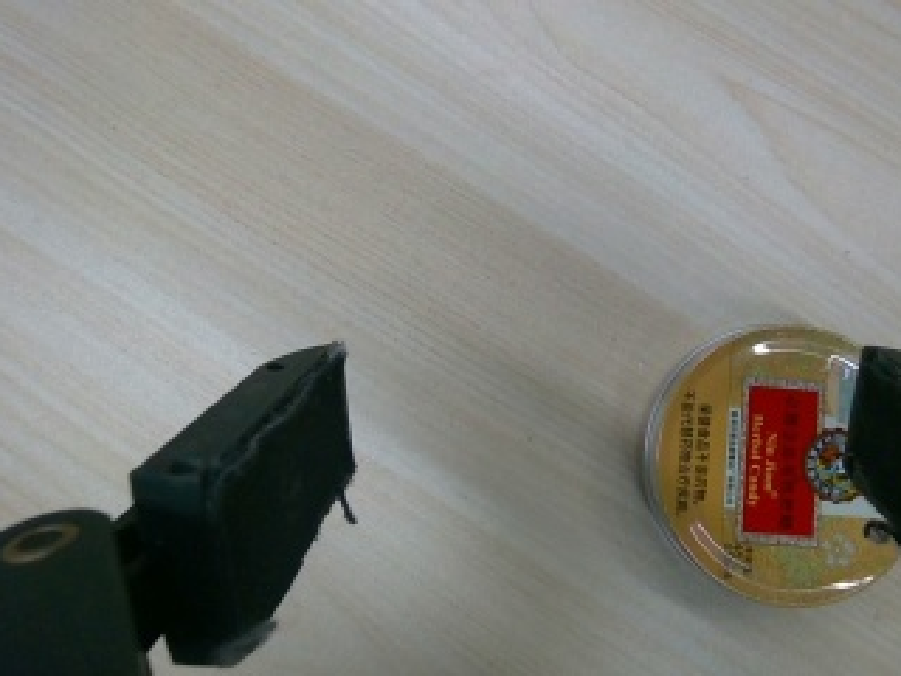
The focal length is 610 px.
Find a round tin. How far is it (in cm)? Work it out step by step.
Position in the image: (764, 514)
Edges: (733, 332), (789, 602)
Apparent size = √((789 - 733)² + (602 - 332)²) = 276 px
Actual size ≈ 6.6 cm
Distance from the camera = focal length × actual size / apparent size = 610 × 6.6 / 276 = 14.6 cm
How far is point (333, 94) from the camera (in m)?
0.178
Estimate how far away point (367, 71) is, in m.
0.179
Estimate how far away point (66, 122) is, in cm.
17.4
